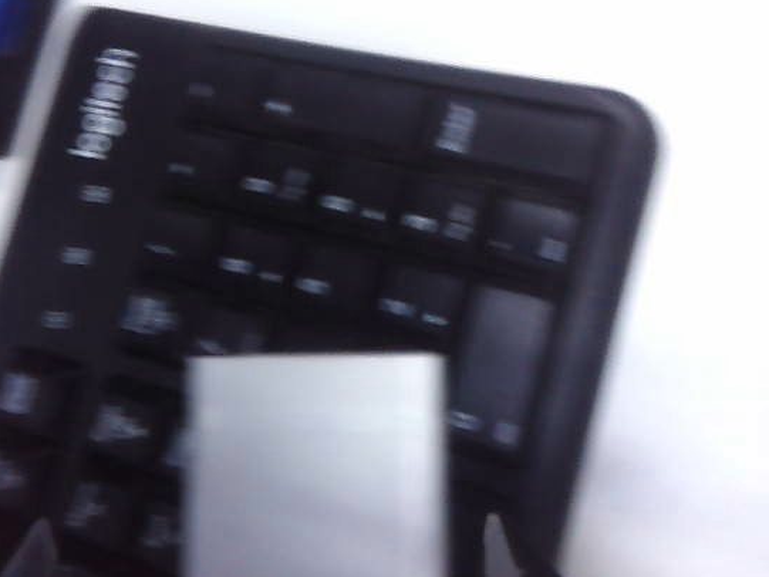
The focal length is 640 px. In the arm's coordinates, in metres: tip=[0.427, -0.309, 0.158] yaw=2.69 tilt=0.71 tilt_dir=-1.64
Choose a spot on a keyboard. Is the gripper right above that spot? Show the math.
Keyboard: at (243, 193)
Spot straight below the gripper: (284, 511)
Error right in the image ≈ -0.024 m
Error up in the image ≈ 0.062 m
Image right, in the arm's axes = (cos(yaw), sin(yaw)) = (cos(2.69), sin(2.69)) = (-0.900, 0.436)
Image up, in the arm's axes = (-sin(yaw), cos(yaw)) = (-0.436, -0.900)
Move = error right × image right + error up × image up = -0.024 × (-0.900, 0.436) + 0.062 × (-0.436, -0.900) = (-0.005, -0.066) m
Target = tip + move = (0.427, -0.309) + (-0.005, -0.066) = (0.422, -0.375) m
Distance to move = √((-0.005)² + (-0.066)²) = 0.066 m
Lined up (within 0.02 m)? 0.066 ≥ 0.02, so no
